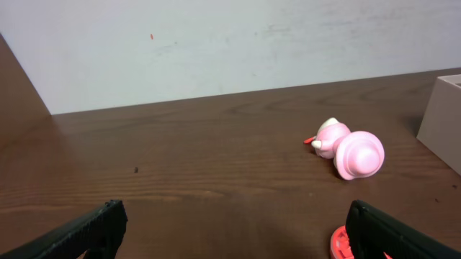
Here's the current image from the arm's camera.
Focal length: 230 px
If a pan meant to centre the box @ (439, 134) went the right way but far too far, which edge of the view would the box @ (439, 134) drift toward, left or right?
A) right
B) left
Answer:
B
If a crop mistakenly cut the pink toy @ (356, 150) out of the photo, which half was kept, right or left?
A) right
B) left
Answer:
B
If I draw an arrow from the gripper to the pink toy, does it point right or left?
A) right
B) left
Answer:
A
